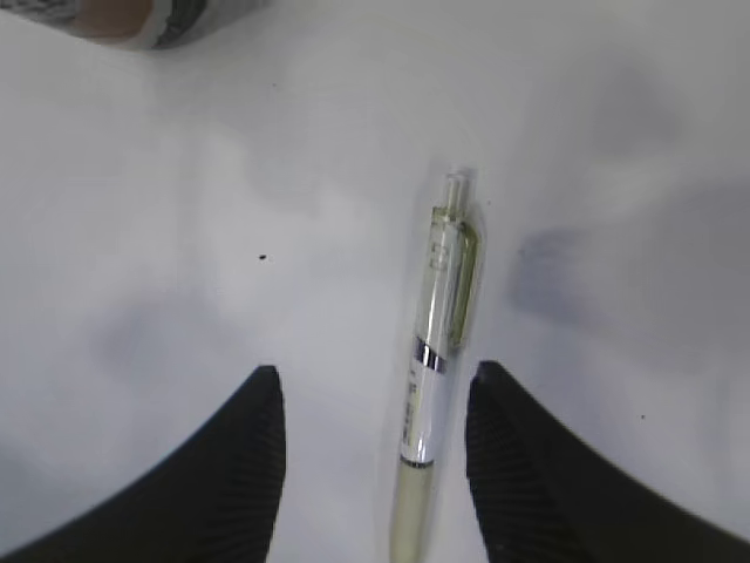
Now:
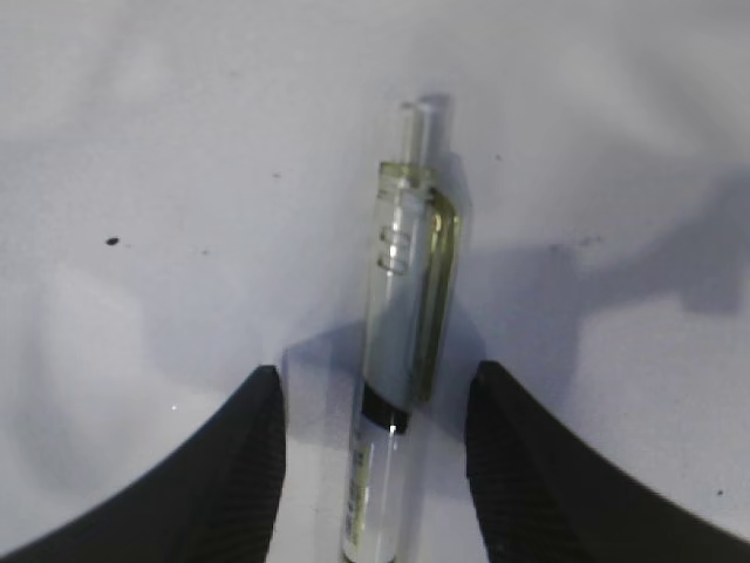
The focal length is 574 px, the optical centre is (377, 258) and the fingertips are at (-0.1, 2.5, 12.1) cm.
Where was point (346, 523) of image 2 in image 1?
[403, 433]
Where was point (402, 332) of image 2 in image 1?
[443, 306]
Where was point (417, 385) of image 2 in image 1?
[451, 343]
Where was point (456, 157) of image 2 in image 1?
[477, 205]
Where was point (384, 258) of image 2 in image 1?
[434, 262]
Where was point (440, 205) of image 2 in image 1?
[467, 232]
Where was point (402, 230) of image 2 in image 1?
[445, 246]
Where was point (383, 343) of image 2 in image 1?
[431, 312]
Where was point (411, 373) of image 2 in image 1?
[448, 334]
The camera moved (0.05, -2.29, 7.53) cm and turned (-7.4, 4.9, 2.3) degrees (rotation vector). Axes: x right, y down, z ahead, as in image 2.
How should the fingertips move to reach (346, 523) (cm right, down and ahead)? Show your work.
In image 1: (403, 433)
Lens distortion: small
With the camera's turn undone = (403, 433) rotated by (7.4, -4.9, -2.3) degrees = (359, 354)
Disparity in y = 354 - 523 = -169 px
Pixels from centre = 354 - 258 = 96 px
Depth = (focal length × move down - pixels from centre × move ahead) / disparity = (574 × (-2.29) - 96 × 7.53) / (-169) = (-1314.46 - 722.88) / (-169) = -2037.34 / (-169) = 12.1 cm
Right of the camera = (x - centre x) × depth / focal length = (346 - 377) × 12.1 / 574 = -0.7 cm
Down from the camera = (y - centre y) × depth / focal length = (523 - 258) × 12.1 / 574 = 5.6 cm
Offset = (right, down, depth) - fingertips = (-0.7, 5.6, 12.1) - (-0.1, 2.5, 12.1) = (-0.6, 3.1, 0.0) cm
Between the fingers? no
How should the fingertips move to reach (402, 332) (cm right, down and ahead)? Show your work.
In image 1: (443, 306)
Lens distortion: small
With the camera's turn undone = (443, 306) rotated by (7.4, -4.9, -2.3) degrees = (394, 230)
Disparity in y = 230 - 332 = -102 px
Pixels from centre = 230 - 258 = -28 px
Depth = (focal length × move down - pixels from centre × move ahead) / disparity = (574 × (-2.29) - (-28) × 7.53) / (-102) = (-1314.46 - (-210.84)) / (-102) = -1103.62 / (-102) = 10.8 cm
Right of the camera = (x - centre x) × depth / focal length = (402 - 377) × 10.8 / 574 = 0.5 cm
Down from the camera = (y - centre y) × depth / focal length = (332 - 258) × 10.8 / 574 = 1.4 cm
Offset = (right, down, depth) - fingertips = (0.5, 1.4, 10.8) - (-0.1, 2.5, 12.1) = (0.6, -1.1, -1.3) cm
Between the fingers? maybe
